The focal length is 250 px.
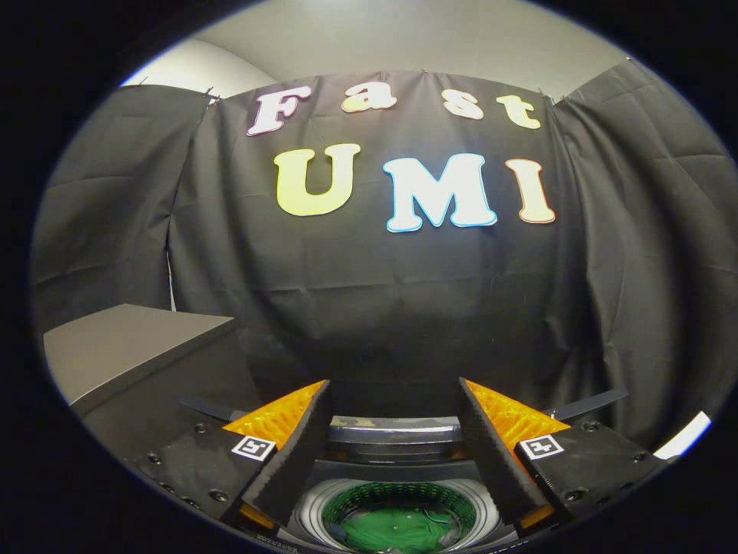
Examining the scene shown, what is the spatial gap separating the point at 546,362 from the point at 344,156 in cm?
122.2

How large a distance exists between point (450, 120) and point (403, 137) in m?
0.22

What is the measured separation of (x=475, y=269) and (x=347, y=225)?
45.6cm

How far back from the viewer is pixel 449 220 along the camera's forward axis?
2.534 ft

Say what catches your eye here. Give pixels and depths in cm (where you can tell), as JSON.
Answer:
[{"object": "washing machine", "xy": [393, 438]}, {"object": "black cloth wall", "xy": [393, 308], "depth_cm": 80.3}, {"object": "grey table", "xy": [123, 346]}]

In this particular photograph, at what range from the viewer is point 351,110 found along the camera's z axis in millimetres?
830

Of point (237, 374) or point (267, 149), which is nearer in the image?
point (237, 374)

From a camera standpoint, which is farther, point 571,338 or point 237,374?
point 571,338

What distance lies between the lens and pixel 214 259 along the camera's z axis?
0.85 meters

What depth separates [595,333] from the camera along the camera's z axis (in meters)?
0.56

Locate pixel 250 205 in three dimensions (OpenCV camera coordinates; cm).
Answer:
(-45.5, -31.0, 85.1)

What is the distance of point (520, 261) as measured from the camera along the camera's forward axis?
2.481ft

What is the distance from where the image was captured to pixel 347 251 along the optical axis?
32.65 inches

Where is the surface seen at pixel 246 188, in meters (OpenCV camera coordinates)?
(-0.487, -0.396, 0.844)

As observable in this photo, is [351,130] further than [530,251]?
Yes

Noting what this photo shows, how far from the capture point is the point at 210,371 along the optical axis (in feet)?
0.78

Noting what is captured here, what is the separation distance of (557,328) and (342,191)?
99.6cm

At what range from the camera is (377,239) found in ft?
2.66
